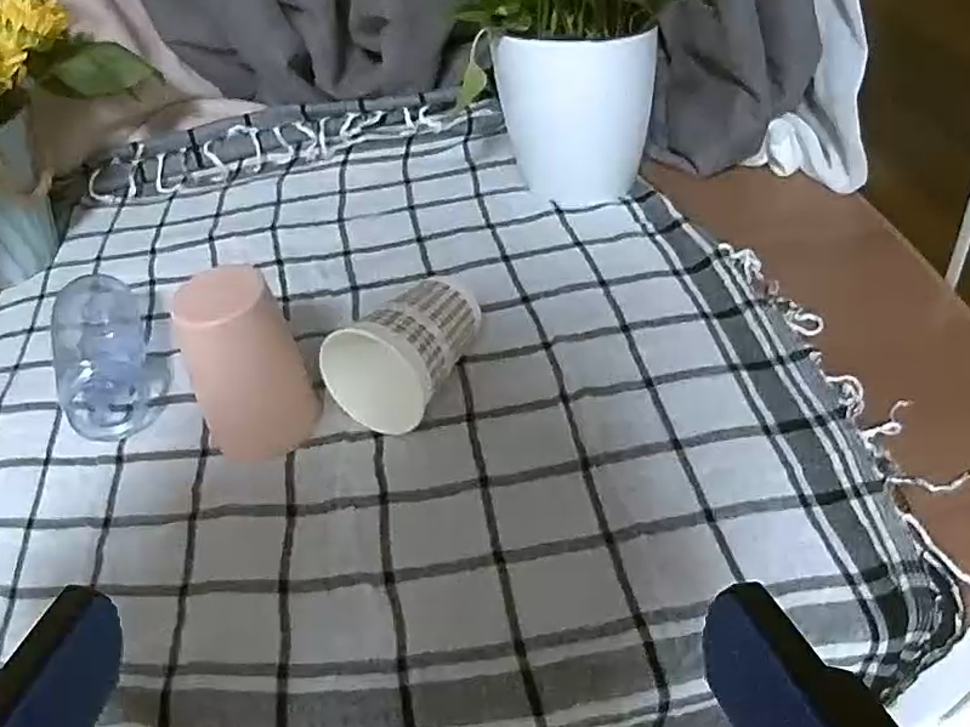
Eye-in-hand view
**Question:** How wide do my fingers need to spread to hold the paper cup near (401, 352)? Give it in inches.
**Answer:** 2.4 inches

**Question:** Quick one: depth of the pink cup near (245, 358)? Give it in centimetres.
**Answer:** 41.1 centimetres

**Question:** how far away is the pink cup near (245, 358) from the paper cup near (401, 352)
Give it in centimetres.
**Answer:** 8.7 centimetres

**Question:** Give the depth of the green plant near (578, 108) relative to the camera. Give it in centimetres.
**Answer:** 55.2 centimetres

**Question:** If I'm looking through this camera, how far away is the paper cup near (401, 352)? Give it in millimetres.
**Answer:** 420 millimetres

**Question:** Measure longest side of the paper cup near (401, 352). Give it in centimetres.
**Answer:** 10.1 centimetres

